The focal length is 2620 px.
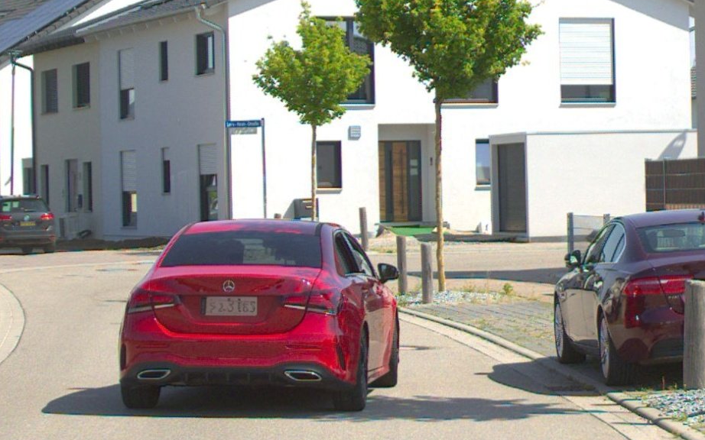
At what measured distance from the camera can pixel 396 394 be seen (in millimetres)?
21459

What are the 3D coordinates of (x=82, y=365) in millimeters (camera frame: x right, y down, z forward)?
(-2500, 1336, 24307)

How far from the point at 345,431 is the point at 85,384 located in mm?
4937

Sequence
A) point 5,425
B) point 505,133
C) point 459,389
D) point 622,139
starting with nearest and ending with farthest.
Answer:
point 5,425 → point 459,389 → point 622,139 → point 505,133

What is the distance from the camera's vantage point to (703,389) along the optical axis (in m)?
21.3

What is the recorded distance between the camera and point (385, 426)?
1824 centimetres

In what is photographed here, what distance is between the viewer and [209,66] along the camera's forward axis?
67.9 meters

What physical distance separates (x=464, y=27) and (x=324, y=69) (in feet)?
64.4

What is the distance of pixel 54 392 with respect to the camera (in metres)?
21.4

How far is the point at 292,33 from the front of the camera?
212 ft

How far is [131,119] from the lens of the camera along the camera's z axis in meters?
74.5

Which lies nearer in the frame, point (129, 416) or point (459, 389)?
point (129, 416)

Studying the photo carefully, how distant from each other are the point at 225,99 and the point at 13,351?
4034 centimetres

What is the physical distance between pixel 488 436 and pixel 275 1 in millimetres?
47503

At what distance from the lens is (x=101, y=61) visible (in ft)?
255

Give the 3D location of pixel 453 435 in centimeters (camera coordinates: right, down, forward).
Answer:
(68, 145, 1765)

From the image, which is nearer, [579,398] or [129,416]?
[129,416]

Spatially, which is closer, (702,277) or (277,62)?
(702,277)

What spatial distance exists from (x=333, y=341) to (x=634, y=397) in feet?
11.3

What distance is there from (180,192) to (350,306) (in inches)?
2054

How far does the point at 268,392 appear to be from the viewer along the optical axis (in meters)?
18.9

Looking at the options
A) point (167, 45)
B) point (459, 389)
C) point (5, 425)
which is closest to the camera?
point (5, 425)

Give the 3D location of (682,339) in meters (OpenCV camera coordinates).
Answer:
(2.62, 0.95, 20.79)
